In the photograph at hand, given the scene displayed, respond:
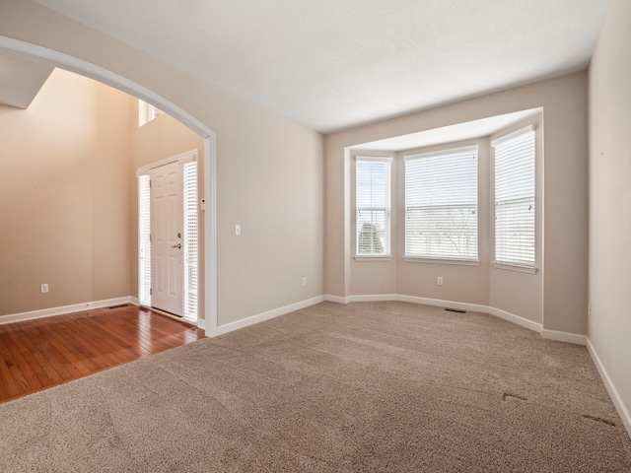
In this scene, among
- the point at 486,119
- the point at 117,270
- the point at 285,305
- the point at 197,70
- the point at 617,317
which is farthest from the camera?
the point at 117,270

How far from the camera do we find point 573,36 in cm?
258

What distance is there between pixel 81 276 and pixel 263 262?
3.12 metres

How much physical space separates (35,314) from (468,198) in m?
6.64

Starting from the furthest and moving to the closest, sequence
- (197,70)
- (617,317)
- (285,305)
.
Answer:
(285,305)
(197,70)
(617,317)

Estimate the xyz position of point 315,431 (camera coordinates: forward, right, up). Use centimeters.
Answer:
(180, 0, -119)

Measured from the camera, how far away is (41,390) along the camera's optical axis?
2.30m

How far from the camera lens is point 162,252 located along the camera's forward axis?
4.59 m

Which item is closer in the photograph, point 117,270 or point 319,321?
point 319,321

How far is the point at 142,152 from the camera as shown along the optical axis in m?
5.04

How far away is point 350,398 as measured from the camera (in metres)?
2.15

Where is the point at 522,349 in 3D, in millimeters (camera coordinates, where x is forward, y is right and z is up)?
(3039, 2127, -1162)

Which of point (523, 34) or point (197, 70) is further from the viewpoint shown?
point (197, 70)

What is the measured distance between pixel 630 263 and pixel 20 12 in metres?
4.41

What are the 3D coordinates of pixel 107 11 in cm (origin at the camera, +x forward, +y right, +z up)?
(227, -160, 173)

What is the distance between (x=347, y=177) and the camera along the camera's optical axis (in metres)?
5.06

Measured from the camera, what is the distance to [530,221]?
3668 mm

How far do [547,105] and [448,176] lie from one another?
5.26 feet

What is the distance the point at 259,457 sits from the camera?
1.58 meters

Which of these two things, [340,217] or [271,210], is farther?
[340,217]

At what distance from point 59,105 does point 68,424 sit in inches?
190

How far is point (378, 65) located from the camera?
3012 millimetres

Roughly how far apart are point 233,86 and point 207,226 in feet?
5.52
